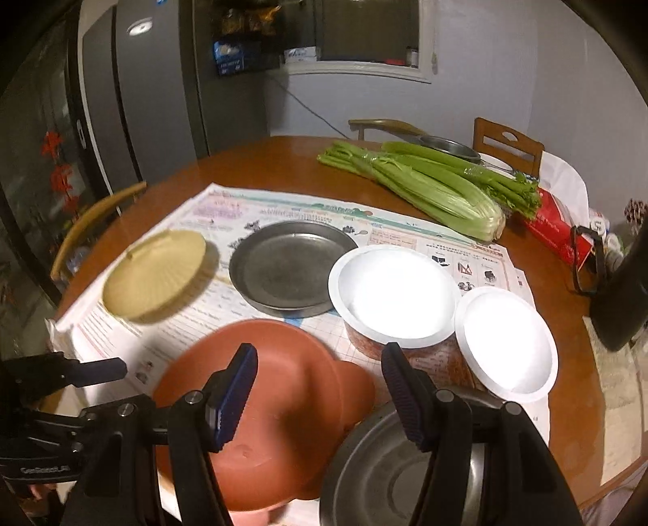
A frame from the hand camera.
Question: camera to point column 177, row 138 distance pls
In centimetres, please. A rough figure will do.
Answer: 78 cm

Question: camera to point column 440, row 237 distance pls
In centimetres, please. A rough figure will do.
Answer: 32 cm

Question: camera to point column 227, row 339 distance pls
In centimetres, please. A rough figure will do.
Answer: 19 cm

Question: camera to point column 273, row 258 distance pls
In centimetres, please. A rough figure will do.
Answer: 29 cm

